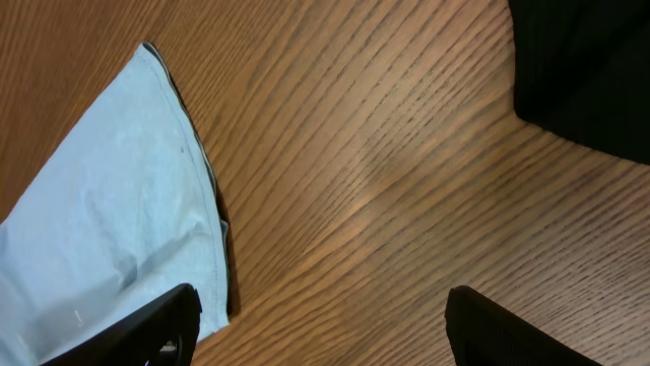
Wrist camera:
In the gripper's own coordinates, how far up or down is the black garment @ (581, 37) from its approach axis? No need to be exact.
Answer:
The gripper's vertical error to the black garment @ (581, 37), expressed in its own frame, is 69 mm up.
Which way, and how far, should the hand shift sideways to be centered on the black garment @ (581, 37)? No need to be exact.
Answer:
Compared with the fingertips, the black garment @ (581, 37) sits off to the side by 126 mm right.
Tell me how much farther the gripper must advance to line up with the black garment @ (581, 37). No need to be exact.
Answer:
For the fingertips to be even with the black garment @ (581, 37), the arm must advance 103 mm.
